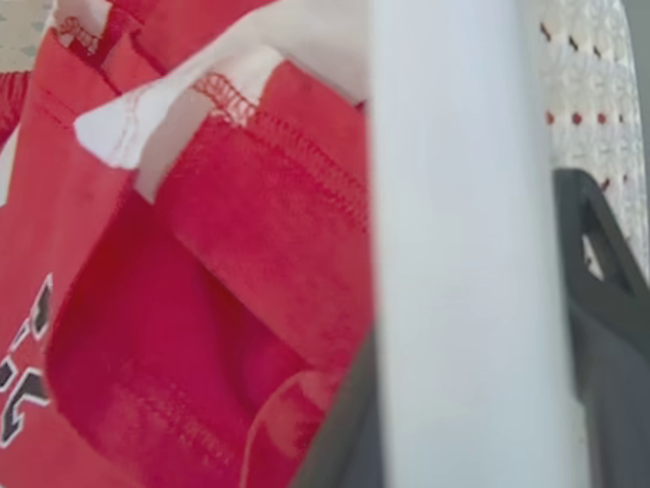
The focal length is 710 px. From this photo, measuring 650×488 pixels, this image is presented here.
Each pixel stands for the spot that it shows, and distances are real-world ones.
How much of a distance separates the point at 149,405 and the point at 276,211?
4.0 cm

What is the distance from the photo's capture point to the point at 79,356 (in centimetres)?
13.7

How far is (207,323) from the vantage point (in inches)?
5.50

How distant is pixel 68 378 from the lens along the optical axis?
137 mm

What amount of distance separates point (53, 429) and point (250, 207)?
5.9 centimetres

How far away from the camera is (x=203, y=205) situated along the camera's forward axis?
13.3 centimetres

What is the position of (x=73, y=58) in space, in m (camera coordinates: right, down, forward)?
(-0.056, -0.043, 0.172)

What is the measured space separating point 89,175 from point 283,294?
4.3 cm

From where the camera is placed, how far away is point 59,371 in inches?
5.40

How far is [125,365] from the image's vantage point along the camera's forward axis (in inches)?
5.41

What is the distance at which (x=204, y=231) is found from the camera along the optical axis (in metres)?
0.133

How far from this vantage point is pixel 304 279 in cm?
12.6

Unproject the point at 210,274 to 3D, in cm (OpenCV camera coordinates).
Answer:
(-2.0, 0.5, 14.0)

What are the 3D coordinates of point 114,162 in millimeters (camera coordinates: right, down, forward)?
(-36, -15, 135)

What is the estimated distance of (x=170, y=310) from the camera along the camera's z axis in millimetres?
139
